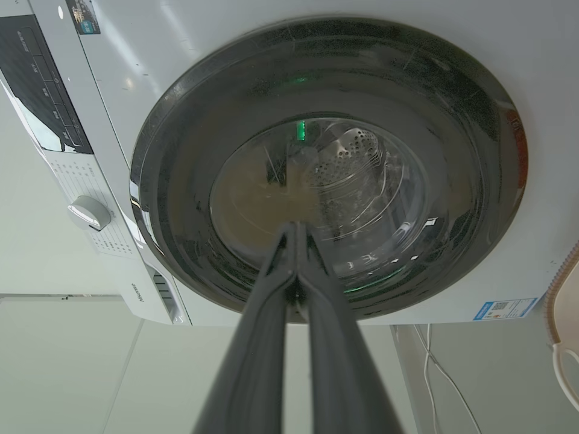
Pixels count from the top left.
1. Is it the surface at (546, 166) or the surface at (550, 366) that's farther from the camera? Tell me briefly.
The surface at (550, 366) is further.
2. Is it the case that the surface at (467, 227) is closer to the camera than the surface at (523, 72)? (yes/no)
No
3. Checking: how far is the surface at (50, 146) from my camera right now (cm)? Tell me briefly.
That's 38cm.
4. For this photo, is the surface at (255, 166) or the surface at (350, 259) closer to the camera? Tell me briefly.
The surface at (255, 166), by the look of it.
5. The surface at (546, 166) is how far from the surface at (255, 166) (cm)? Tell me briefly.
Estimated: 40cm.
